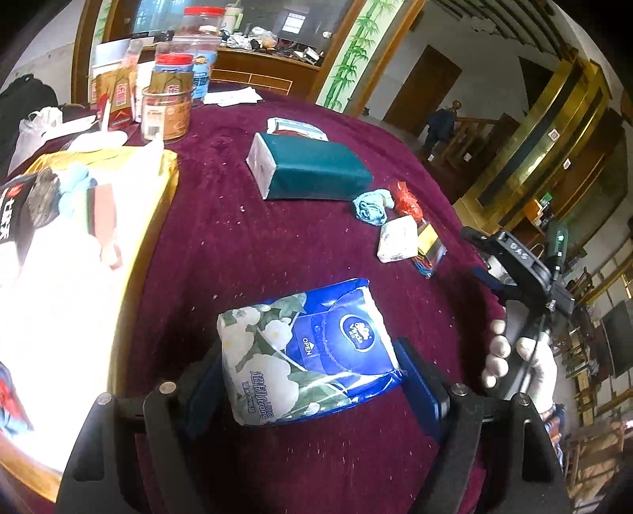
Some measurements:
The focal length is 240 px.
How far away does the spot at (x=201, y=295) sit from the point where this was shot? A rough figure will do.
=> 7 inches
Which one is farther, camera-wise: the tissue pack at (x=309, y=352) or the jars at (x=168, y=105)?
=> The jars
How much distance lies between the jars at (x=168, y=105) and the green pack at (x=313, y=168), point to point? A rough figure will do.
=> 9 inches
